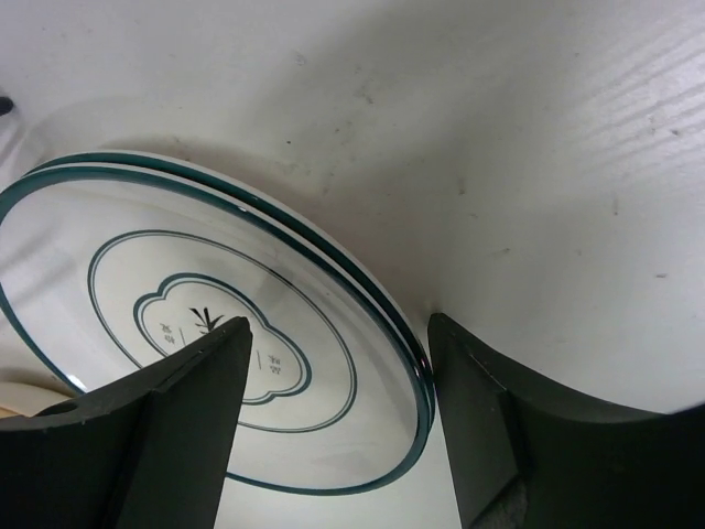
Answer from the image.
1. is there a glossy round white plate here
yes
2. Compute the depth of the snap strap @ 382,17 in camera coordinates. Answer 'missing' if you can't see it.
missing
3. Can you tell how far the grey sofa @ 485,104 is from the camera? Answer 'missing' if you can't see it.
missing
